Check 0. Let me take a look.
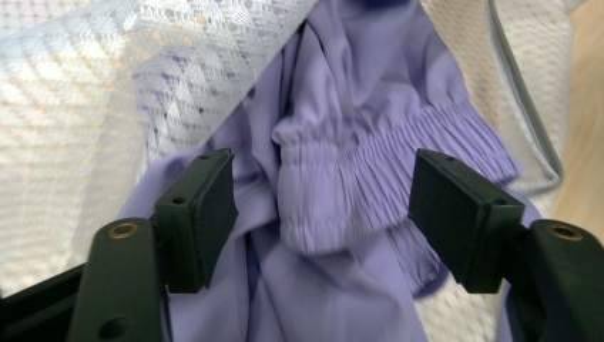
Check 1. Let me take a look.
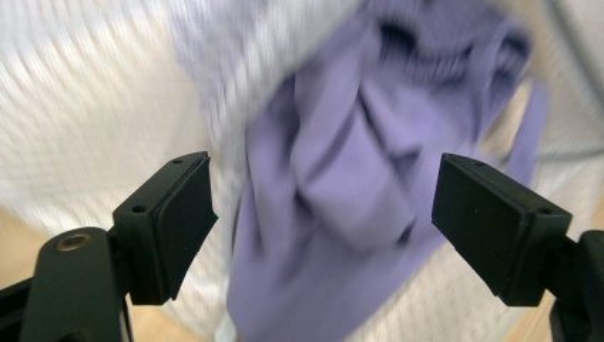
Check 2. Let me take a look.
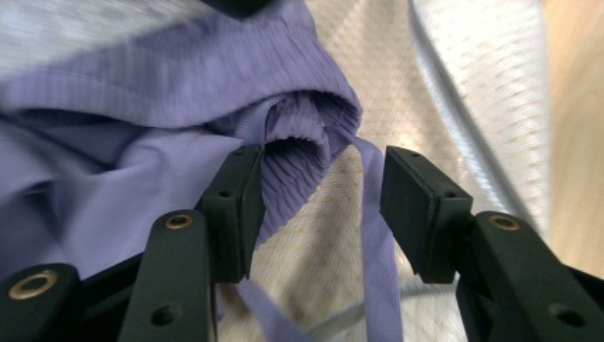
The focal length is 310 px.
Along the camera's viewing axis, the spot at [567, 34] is 18.4 centimeters out.
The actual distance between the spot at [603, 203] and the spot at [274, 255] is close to 14.9 centimeters.
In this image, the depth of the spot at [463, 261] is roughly 6.8 centimeters.
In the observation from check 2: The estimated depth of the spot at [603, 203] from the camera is 13.9 centimeters.
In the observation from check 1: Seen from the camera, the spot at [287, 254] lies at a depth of 11.5 centimeters.
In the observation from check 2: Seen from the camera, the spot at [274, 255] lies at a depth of 12.0 centimeters.
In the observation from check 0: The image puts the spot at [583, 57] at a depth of 22.6 centimeters.
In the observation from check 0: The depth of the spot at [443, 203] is 7.4 centimeters.
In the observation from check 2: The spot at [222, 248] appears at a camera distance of 7.1 centimeters.
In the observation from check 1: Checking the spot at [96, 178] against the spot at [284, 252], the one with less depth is the spot at [284, 252].
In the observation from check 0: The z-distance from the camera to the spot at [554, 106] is 20.1 centimeters.
